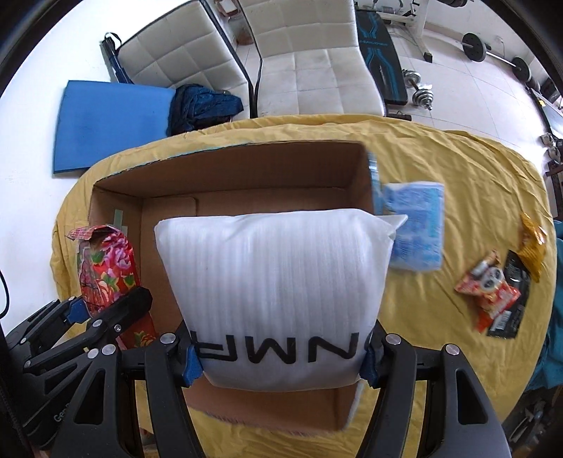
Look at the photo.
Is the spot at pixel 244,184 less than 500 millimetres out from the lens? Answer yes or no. Yes.
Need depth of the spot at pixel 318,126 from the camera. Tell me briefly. Depth: 256 millimetres.
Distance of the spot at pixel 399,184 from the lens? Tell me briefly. Roughly 198 millimetres from the viewpoint.
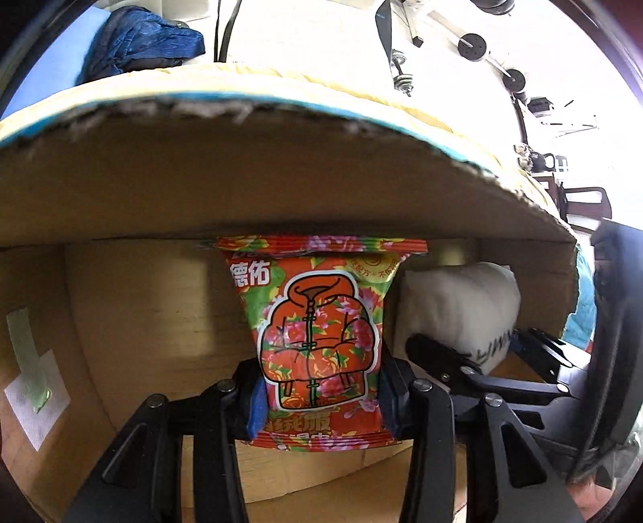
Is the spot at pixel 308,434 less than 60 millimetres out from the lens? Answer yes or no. No.
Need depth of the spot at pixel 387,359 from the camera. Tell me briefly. Depth: 96 millimetres.
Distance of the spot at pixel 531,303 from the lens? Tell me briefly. Roughly 148 millimetres from the viewpoint.
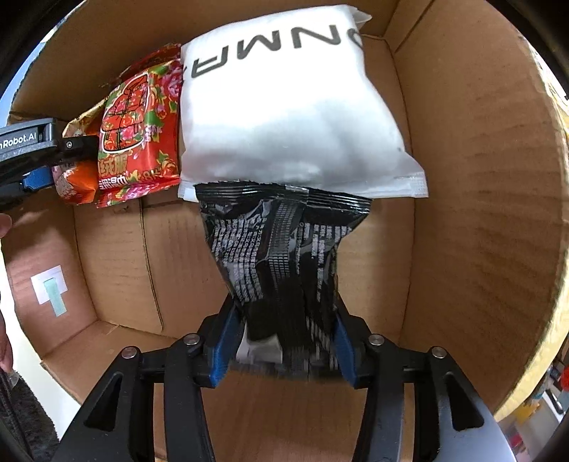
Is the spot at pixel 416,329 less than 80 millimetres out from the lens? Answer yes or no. No.
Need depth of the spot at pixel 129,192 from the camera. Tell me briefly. Depth: 112 millimetres.
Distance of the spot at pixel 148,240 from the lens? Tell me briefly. Roughly 148 millimetres from the viewpoint.
